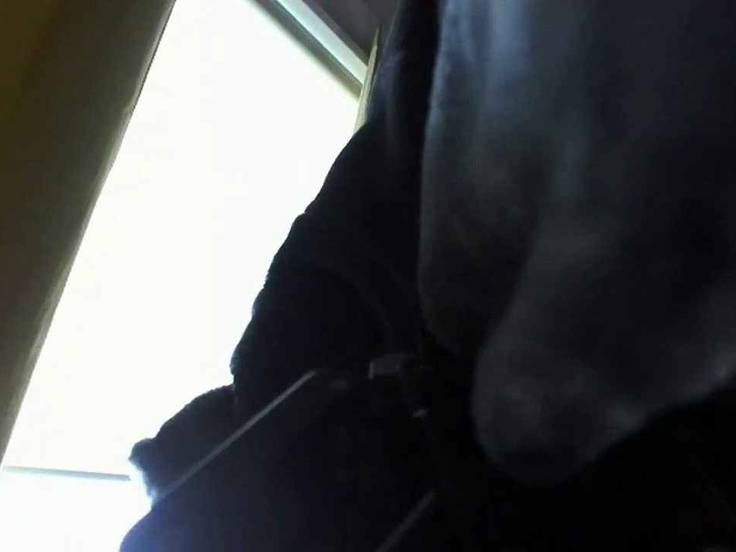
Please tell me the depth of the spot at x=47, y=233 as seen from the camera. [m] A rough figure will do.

0.59 meters

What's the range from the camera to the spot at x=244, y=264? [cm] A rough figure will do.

107 centimeters

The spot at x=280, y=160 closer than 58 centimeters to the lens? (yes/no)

no

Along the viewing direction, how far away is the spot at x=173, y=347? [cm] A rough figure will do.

97 centimeters

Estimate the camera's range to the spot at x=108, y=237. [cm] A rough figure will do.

89 centimeters

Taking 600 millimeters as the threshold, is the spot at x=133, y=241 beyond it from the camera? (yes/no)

yes

